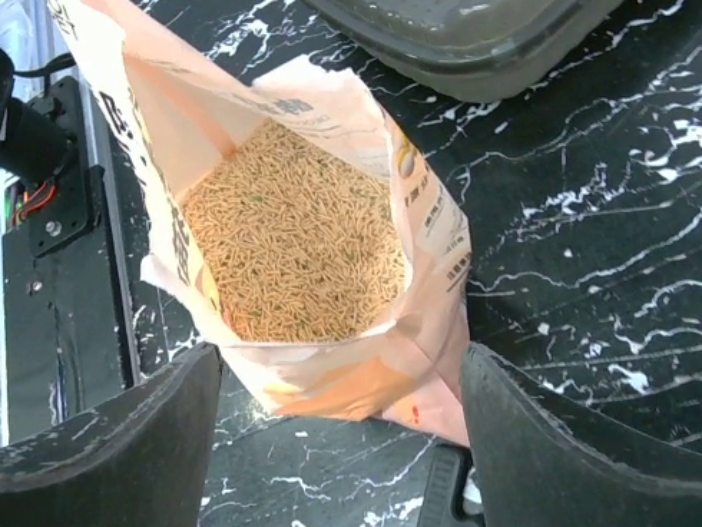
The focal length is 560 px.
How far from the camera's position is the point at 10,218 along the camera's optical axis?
1.815ft

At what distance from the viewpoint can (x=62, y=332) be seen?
47.3cm

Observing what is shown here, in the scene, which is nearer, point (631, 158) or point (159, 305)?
point (631, 158)

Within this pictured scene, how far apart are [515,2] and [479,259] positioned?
149 mm

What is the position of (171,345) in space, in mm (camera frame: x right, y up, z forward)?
(-137, -63, 424)

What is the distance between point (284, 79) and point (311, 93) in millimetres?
10

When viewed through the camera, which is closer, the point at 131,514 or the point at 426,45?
the point at 131,514

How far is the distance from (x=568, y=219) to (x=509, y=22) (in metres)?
0.120

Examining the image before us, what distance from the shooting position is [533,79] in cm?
37.0

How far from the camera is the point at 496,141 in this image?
0.385 meters

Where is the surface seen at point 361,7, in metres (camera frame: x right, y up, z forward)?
(0.007, 0.162, 0.360)

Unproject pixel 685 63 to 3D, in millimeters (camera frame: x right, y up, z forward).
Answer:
(209, 125, 353)

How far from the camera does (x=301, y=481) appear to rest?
1.152 feet

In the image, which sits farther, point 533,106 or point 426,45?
point 533,106

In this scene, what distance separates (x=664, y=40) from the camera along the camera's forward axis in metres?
0.364

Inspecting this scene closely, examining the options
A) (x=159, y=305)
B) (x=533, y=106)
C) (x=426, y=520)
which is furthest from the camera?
(x=159, y=305)

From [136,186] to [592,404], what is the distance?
0.413 meters

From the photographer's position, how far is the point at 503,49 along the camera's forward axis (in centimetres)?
32.1

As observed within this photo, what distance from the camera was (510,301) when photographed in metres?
0.342

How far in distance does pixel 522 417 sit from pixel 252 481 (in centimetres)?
30.8

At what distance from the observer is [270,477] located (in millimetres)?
360

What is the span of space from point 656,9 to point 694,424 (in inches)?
10.53

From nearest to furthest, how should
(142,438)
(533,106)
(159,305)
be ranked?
(142,438) < (533,106) < (159,305)
